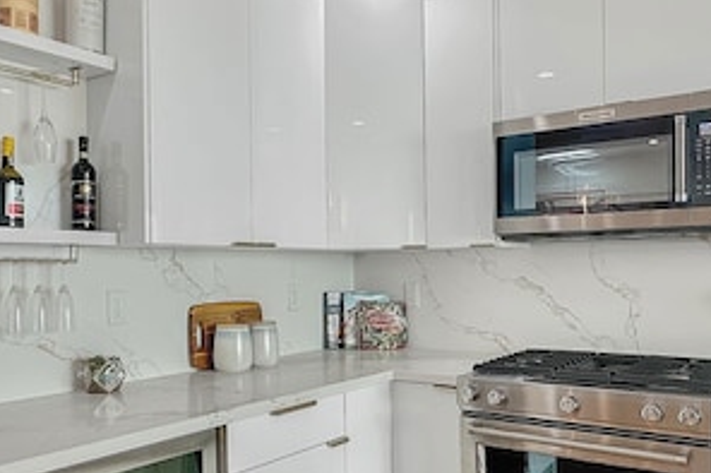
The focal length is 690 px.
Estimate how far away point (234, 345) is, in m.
2.484
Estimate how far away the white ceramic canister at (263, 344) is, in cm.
256.8
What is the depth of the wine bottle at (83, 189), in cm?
209.6
